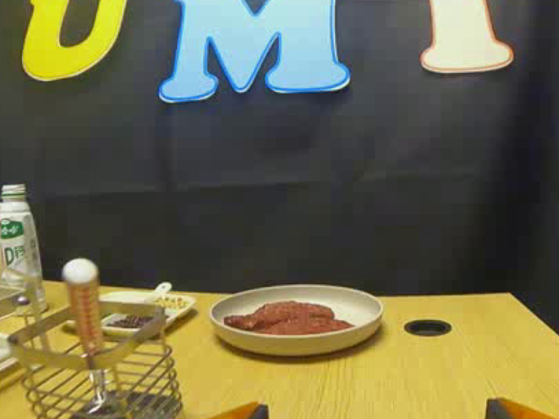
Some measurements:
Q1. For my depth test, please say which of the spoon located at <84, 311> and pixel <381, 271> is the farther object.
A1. pixel <381, 271>

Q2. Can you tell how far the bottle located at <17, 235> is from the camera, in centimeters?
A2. Close to 55.0 cm.

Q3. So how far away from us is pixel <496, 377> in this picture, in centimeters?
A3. It's 31.3 cm away.

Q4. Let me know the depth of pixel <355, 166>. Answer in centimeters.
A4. Maybe 73.2 cm.

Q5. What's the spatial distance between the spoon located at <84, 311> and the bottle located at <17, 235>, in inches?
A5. I get 18.3 in.

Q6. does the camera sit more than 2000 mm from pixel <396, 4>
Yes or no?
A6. No

